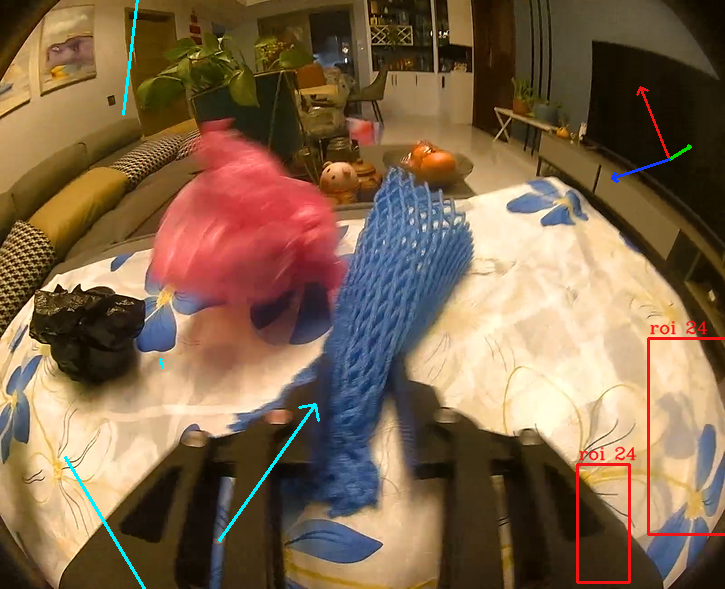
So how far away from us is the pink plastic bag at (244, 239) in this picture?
102 mm
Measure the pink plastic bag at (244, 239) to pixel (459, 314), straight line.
103 mm
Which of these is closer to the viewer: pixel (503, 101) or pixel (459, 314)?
Pixel (459, 314)
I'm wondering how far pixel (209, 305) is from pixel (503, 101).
3732 mm
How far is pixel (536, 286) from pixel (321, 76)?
3063 mm
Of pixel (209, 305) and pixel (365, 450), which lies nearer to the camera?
Pixel (365, 450)
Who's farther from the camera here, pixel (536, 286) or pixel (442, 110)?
Pixel (442, 110)
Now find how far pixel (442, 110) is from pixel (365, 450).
4775 mm
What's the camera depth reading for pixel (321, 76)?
2167 mm
